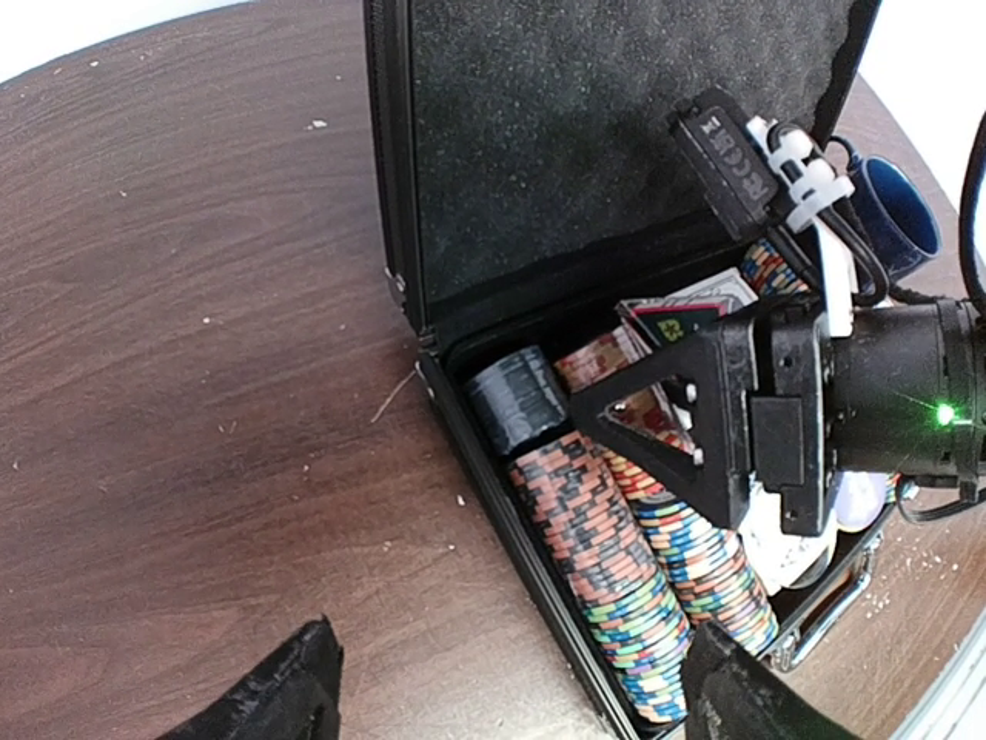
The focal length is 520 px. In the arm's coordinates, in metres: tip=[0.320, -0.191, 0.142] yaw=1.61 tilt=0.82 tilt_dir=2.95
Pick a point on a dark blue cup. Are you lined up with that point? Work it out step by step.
Dark blue cup: at (898, 235)
Spot straight below the gripper: (439, 610)
Offset right in the picture ≈ 0.271 m
Offset up in the picture ≈ 0.205 m
Picture right, in the arm's axes = (cos(yaw), sin(yaw)) = (cos(1.61), sin(1.61)) = (-0.039, 0.999)
Picture up, in the arm's axes = (-sin(yaw), cos(yaw)) = (-0.999, -0.039)
Move = offset right × picture right + offset up × picture up = 0.271 × (-0.039, 0.999) + 0.205 × (-0.999, -0.039) = (-0.215, 0.263) m
Target = tip + move = (0.320, -0.191) + (-0.215, 0.263) = (0.105, 0.072) m
Length of the move = √((-0.215)² + 0.263²) = 0.340 m
Lined up (within 0.02 m)? 0.340 ≥ 0.02, so no
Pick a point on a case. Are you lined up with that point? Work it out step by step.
Case: at (543, 196)
Spot straight below the gripper: (439, 610)
Offset right in the picture ≈ 0.026 m
Offset up in the picture ≈ 0.164 m
Picture right, in the arm's axes = (cos(yaw), sin(yaw)) = (cos(1.61), sin(1.61)) = (-0.039, 0.999)
Picture up, in the arm's axes = (-sin(yaw), cos(yaw)) = (-0.999, -0.039)
Move = offset right × picture right + offset up × picture up = 0.026 × (-0.039, 0.999) + 0.164 × (-0.999, -0.039) = (-0.165, 0.020) m
Target = tip + move = (0.320, -0.191) + (-0.165, 0.020) = (0.155, -0.171) m
Length of the move = √((-0.165)² + 0.020²) = 0.166 m
Lined up (within 0.02 m)? 0.166 ≥ 0.02, so no
